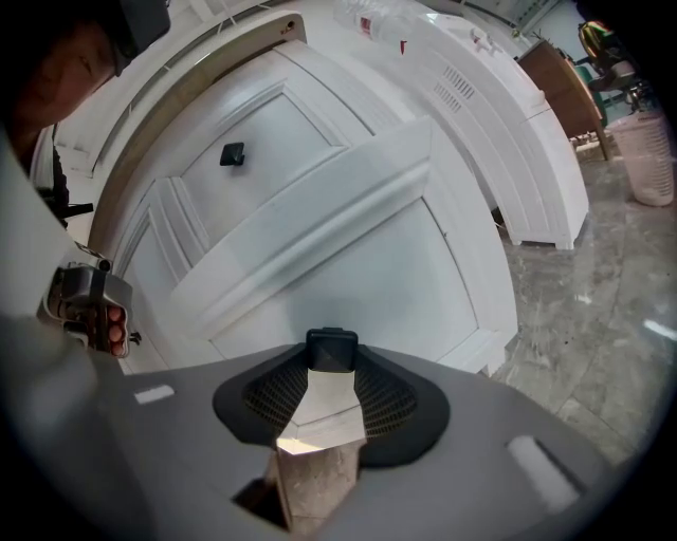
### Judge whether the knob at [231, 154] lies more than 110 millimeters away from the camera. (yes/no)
yes

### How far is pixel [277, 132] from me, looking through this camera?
approx. 161 millimeters

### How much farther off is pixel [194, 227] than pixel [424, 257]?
approx. 33 millimeters

